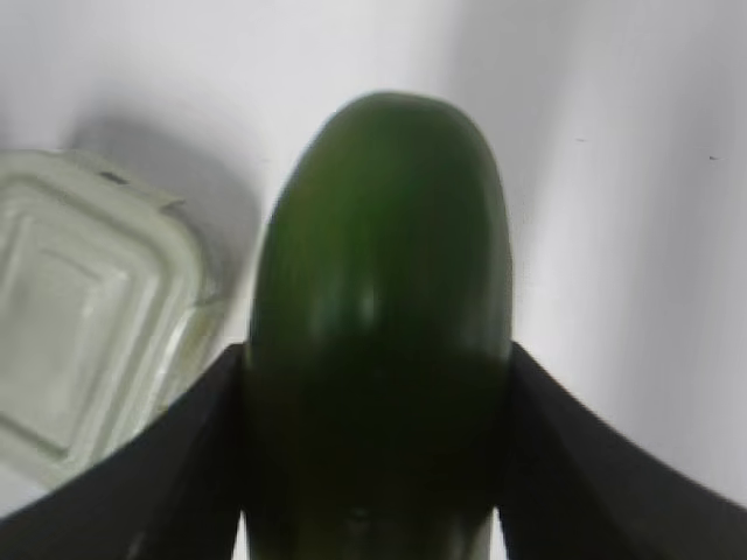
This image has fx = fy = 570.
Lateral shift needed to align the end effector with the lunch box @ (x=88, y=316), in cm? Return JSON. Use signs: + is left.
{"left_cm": 11.3}
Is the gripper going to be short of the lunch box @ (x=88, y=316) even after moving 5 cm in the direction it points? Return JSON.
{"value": true}
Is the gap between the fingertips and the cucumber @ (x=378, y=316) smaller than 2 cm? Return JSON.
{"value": false}
